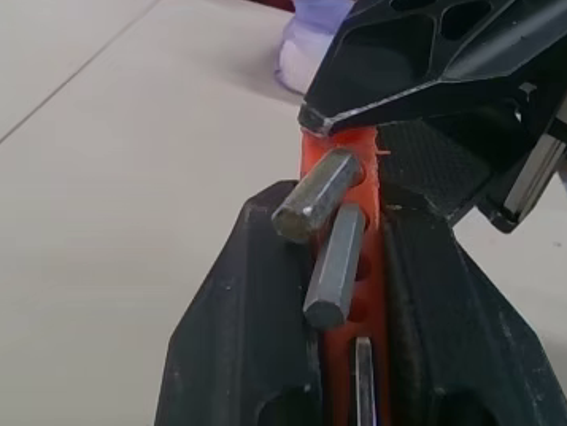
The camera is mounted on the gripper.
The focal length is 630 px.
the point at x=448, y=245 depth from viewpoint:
0.074 meters.
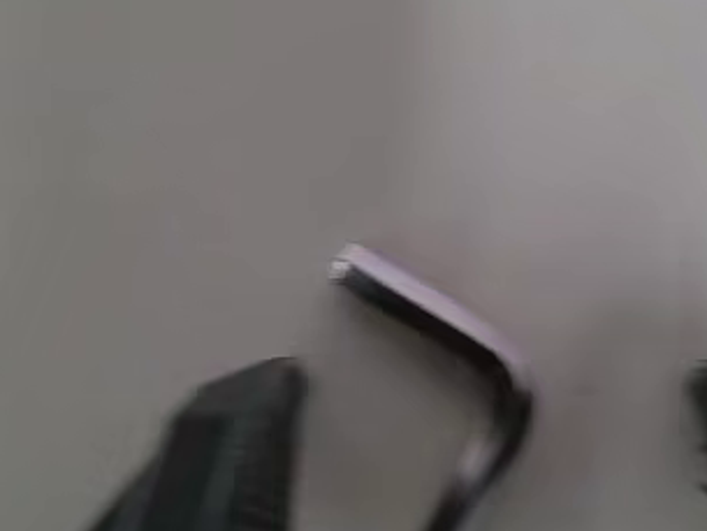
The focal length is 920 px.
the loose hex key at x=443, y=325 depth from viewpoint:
0.102 meters.
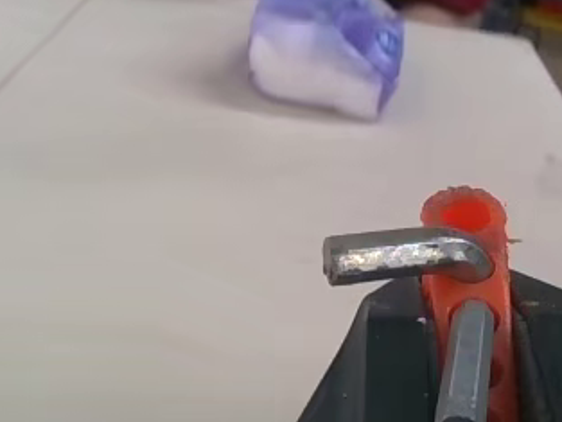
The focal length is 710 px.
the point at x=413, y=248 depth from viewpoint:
0.074 meters.
